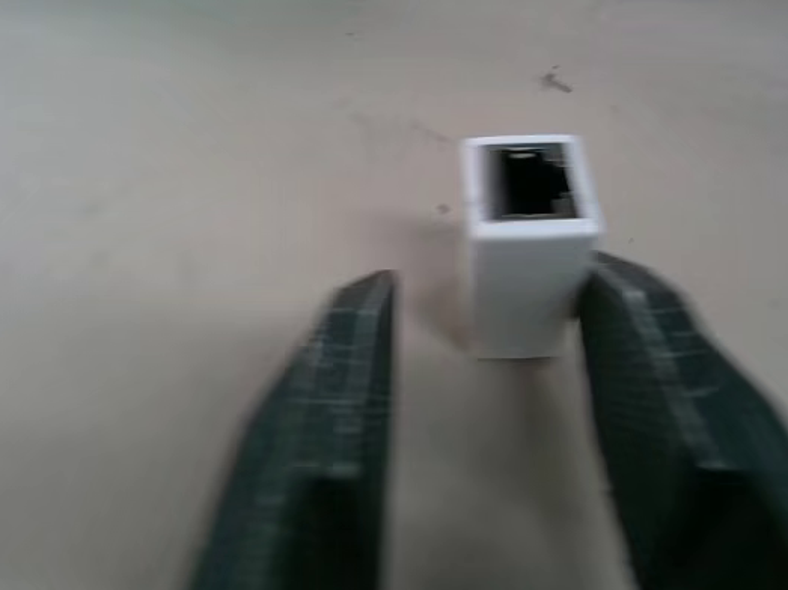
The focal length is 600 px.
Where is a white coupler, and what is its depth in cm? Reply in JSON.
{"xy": [531, 243], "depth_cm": 8.0}
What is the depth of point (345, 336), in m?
0.08
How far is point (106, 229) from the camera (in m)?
0.12
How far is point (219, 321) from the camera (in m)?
0.10
